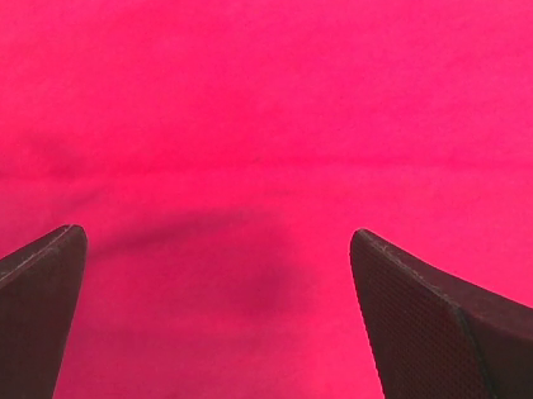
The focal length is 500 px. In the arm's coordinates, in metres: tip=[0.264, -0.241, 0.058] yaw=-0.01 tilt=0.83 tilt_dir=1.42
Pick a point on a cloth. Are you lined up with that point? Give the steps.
Cloth: at (221, 71)
Where the gripper would land if lowered vertically: (199, 223)
Offset right in the picture ≈ 0.007 m
Offset up in the picture ≈ 0.056 m
Picture right, in the arm's axes = (cos(yaw), sin(yaw)) = (cos(-0.01), sin(-0.01)) = (1.000, -0.010)
Picture up, in the arm's axes = (-sin(yaw), cos(yaw)) = (0.010, 1.000)
Move = offset right · picture right + offset up · picture up = 0.007 · (1.000, -0.010) + 0.056 · (0.010, 1.000) = (0.008, 0.056) m
Target = tip + move = (0.264, -0.241) + (0.008, 0.056) = (0.272, -0.185) m
Distance to move = √(0.008² + 0.056²) = 0.057 m
Lined up (within 0.02 m)? 0.057 ≥ 0.02, so no
